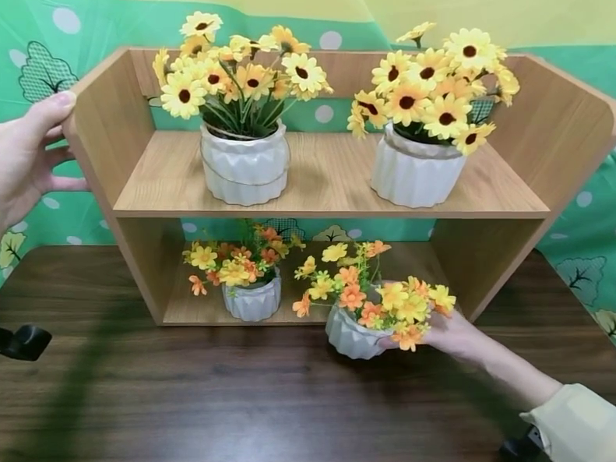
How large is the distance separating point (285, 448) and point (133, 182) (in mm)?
400

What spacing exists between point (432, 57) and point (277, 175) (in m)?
0.179

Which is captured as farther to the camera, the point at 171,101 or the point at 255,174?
the point at 255,174

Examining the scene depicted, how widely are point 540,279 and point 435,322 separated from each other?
1.184ft

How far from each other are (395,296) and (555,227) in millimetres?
464

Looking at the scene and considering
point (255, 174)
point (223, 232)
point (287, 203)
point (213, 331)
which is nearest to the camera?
point (255, 174)

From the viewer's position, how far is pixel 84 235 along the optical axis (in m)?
0.662

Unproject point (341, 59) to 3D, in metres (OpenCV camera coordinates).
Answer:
(0.040, -0.232, 0.458)

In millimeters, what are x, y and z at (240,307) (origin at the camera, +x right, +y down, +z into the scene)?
(-100, 125, 528)

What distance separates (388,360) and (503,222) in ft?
0.856

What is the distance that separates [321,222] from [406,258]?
0.188m

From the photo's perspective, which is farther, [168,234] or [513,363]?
[168,234]

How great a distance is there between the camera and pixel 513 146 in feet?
1.605

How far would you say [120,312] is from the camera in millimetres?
572

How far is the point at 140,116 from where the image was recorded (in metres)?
0.466

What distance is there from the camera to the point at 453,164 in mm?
371

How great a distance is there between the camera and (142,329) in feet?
1.812

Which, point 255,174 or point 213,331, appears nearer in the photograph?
point 255,174

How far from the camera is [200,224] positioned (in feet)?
2.152

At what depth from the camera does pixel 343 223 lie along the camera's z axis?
0.695 m

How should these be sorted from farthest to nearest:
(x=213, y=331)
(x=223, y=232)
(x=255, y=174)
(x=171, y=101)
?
(x=223, y=232) → (x=213, y=331) → (x=255, y=174) → (x=171, y=101)

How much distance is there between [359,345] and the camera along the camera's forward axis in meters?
0.455

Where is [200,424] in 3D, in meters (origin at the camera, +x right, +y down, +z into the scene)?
(-0.136, 0.274, 0.444)
